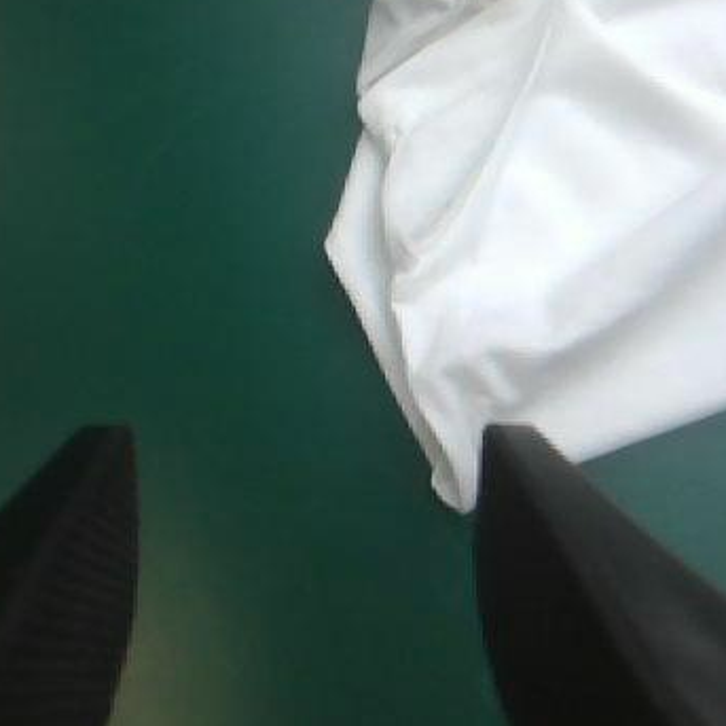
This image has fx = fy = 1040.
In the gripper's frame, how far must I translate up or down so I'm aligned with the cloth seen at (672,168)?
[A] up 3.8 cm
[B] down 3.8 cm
[B] down 3.8 cm
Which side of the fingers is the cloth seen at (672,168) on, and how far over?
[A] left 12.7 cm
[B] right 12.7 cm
[B] right 12.7 cm
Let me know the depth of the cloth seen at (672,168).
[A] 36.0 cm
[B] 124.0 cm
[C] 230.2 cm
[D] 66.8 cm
[A] 36.0 cm
